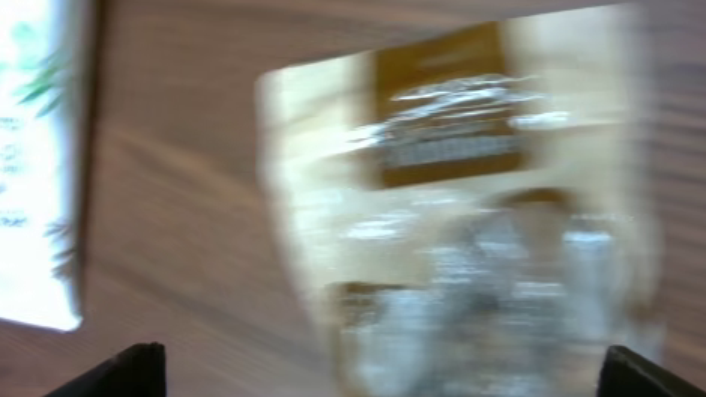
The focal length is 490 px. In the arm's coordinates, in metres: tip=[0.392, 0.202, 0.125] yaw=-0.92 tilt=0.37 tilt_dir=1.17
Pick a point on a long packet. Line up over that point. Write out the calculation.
Long packet: pixel (5, 271)
Going straight down, the gripper lands at: (435, 238)
Offset right in the picture ~ -0.221 m
Offset up in the picture ~ -0.025 m
Picture right, in the arm's axes = (cos(yaw), sin(yaw)) = (cos(-0.92), sin(-0.92)) = (0.606, -0.796)
Picture up, in the arm's axes = (-sin(yaw), cos(yaw)) = (0.796, 0.606)
Move = offset right * picture right + offset up * picture up = -0.221 * (0.606, -0.796) + (-0.025) * (0.796, 0.606) = (-0.154, 0.161) m
Target = tip + move = (0.392, 0.202) + (-0.154, 0.161) = (0.238, 0.363) m
Length of the move = sqrt((-0.154)**2 + 0.161**2) = 0.223 m
Lined up to begin with (within 0.02 m)? 0.223 >= 0.02, so no
